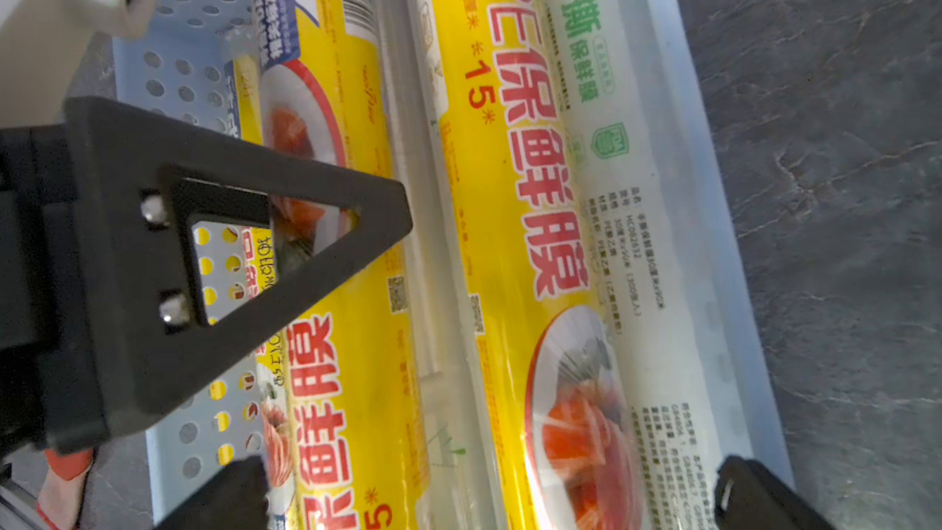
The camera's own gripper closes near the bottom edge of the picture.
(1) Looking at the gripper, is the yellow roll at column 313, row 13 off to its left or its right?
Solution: left
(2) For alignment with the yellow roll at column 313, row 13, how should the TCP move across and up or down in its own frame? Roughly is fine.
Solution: left: 0.06 m, up: 0.07 m
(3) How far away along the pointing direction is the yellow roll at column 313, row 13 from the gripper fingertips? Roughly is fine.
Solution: around 0.11 m
